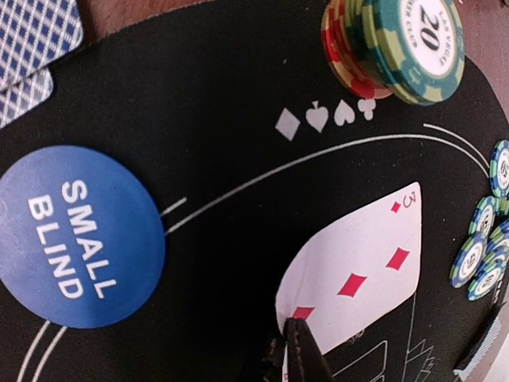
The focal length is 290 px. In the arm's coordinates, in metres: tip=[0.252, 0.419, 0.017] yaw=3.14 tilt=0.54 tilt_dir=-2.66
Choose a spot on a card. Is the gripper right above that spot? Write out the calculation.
Card: pixel (356, 270)
Spot straight below the gripper: (283, 330)
Error right in the image ~ 0.033 m
Error up in the image ~ 0.013 m
Image right, in the arm's axes = (cos(yaw), sin(yaw)) = (cos(3.14), sin(3.14)) = (-1.000, 0.002)
Image up, in the arm's axes = (-sin(yaw), cos(yaw)) = (-0.002, -1.000)
Move = error right * image right + error up * image up = 0.033 * (-1.000, 0.002) + 0.013 * (-0.002, -1.000) = (-0.033, -0.013) m
New position = tip + move = (0.252, 0.419) + (-0.033, -0.013) = (0.219, 0.406) m
Distance to move = sqrt((-0.033)**2 + (-0.013)**2) = 0.035 m
Lined up (within 0.02 m)? 0.035 >= 0.02, so no
